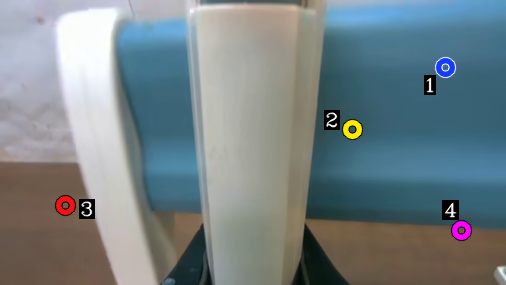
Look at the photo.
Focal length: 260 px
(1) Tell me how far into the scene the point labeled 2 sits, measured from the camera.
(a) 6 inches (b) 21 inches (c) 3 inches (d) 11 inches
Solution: c
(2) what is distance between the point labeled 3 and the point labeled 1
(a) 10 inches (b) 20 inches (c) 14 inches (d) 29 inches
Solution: b
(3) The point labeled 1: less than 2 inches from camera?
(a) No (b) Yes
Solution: a
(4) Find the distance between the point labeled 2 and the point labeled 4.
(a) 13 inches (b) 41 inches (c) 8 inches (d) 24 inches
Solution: a
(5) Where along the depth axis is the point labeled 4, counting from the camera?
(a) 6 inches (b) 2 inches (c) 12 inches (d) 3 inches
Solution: c
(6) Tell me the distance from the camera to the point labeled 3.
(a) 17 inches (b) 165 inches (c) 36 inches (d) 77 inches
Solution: a
